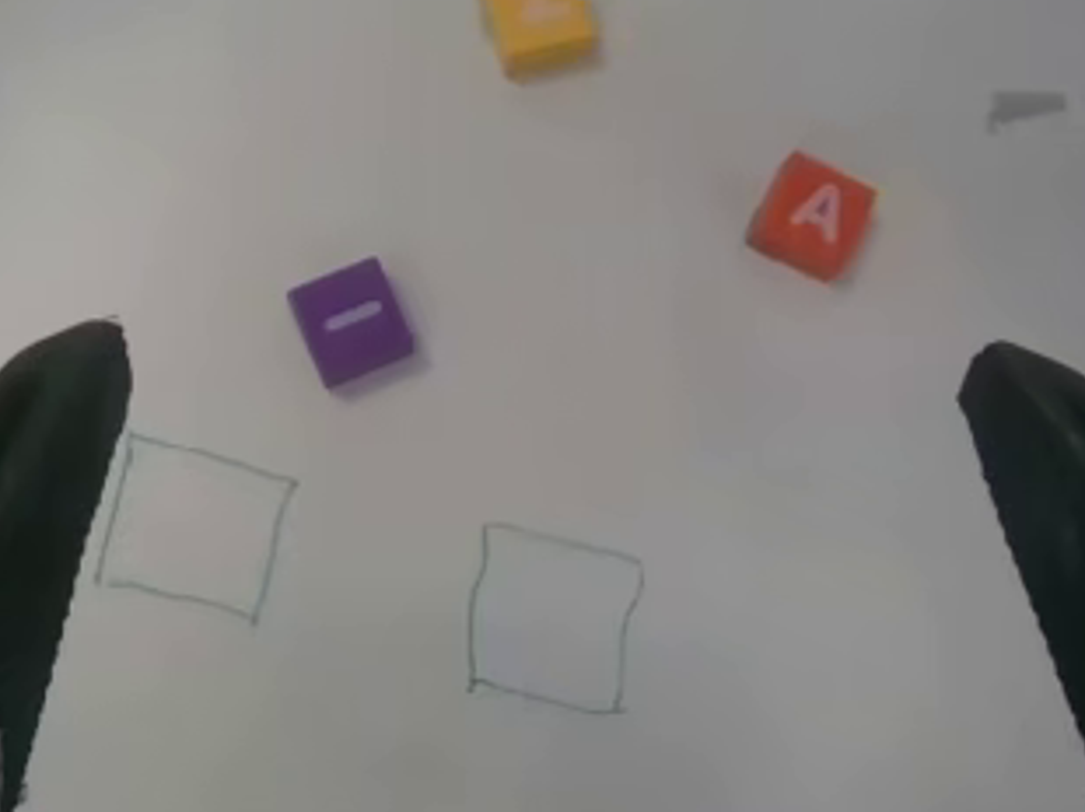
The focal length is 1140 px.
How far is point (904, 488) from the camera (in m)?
0.358
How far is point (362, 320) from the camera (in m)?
0.340
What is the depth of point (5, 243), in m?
0.353
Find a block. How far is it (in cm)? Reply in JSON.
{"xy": [810, 218], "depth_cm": 35.5}
